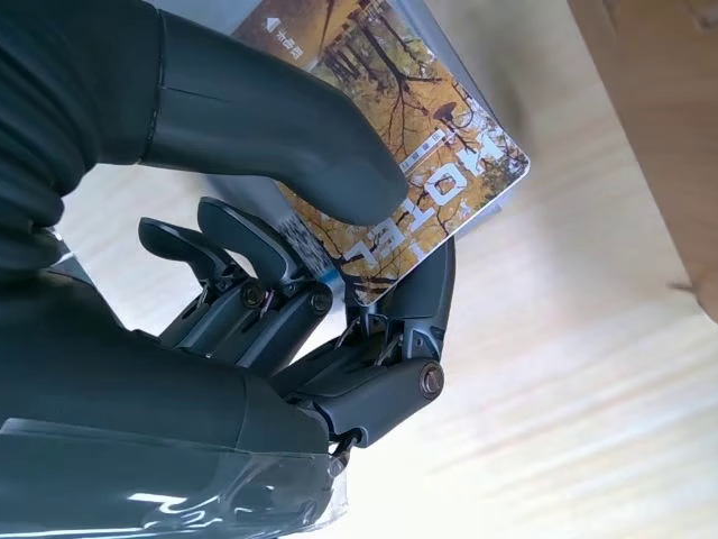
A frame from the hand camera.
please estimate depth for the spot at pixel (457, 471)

Looks like 21.6 centimeters.

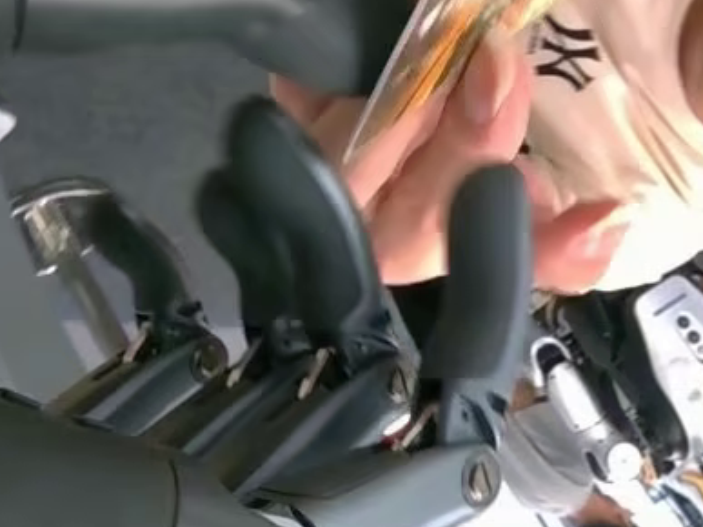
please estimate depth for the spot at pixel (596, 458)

Looks like 180.4 centimeters.

